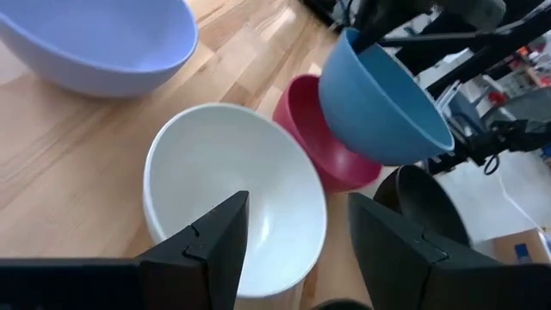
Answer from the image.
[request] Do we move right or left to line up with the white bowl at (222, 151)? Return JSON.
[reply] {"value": "left"}
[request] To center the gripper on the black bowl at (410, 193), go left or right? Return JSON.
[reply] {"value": "right"}
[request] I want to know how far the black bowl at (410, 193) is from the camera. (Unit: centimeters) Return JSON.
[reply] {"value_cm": 41.2}
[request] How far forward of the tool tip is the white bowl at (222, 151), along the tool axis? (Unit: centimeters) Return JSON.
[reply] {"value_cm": 15.1}
